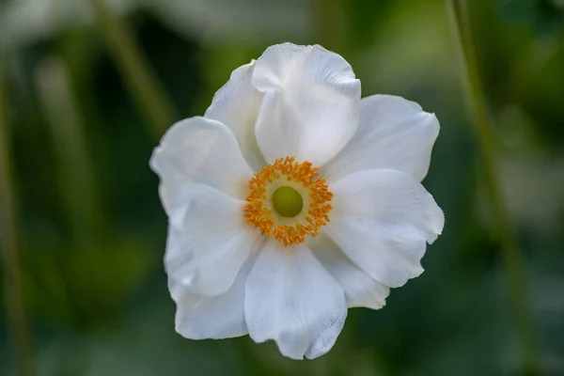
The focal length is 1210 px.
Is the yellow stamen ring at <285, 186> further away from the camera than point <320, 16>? No
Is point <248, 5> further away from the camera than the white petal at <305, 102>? Yes
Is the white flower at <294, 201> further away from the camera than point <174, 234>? Yes
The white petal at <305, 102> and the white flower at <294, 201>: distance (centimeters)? 2.7 cm
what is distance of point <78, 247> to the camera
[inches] 15.8 in
